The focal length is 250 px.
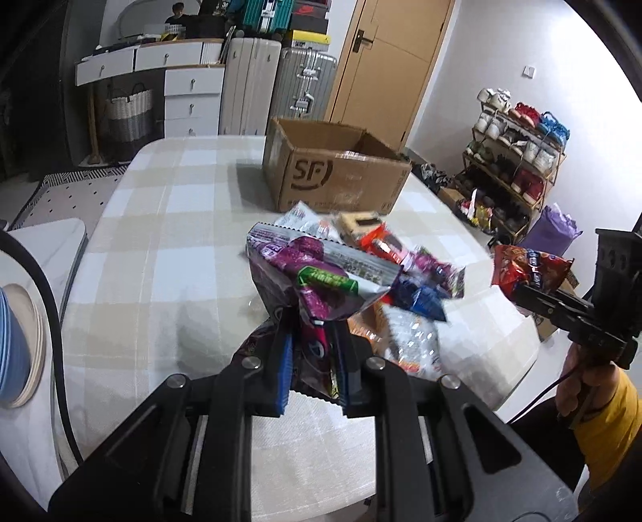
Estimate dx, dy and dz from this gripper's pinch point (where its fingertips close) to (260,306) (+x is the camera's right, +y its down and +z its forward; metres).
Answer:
(-0.061, 0.024, 0.139)

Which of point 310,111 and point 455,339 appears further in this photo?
point 310,111

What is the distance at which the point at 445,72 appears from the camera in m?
2.029

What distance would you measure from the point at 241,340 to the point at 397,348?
15.5cm

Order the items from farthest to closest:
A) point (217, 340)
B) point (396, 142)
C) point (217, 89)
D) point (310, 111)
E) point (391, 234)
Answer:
point (396, 142)
point (310, 111)
point (217, 89)
point (391, 234)
point (217, 340)

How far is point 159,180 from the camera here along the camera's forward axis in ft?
1.321

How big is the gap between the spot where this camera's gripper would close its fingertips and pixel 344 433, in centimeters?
14.6

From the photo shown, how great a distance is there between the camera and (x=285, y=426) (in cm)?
18.1

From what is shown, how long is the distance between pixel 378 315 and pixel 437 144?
287.9cm

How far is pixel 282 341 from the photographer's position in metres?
0.087

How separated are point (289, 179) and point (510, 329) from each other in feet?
1.533

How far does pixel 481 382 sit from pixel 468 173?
2.191 m

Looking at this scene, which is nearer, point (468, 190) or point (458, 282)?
point (458, 282)

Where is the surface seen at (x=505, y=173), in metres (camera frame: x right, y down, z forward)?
(1.519, -0.637, 1.447)

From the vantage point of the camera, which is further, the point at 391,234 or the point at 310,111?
the point at 310,111

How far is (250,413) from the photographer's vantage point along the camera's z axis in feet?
0.196

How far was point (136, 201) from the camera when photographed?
0.342 metres

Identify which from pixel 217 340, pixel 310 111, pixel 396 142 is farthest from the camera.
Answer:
pixel 396 142

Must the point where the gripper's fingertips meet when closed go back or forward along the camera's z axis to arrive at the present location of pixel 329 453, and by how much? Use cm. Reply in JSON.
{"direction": "forward", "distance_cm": 3.8}

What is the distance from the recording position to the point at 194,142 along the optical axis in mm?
545

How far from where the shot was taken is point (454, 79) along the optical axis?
6.378 feet

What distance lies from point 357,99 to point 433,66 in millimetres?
1096

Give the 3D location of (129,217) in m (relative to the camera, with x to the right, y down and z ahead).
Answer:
(-0.296, -0.059, 0.313)

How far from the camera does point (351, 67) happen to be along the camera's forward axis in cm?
184.5

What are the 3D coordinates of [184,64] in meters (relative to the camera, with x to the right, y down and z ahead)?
(-0.770, -1.123, 0.985)

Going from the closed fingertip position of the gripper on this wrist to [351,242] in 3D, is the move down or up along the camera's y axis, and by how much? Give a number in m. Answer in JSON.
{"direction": "up", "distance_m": 0.052}

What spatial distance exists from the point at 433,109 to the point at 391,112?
601 mm
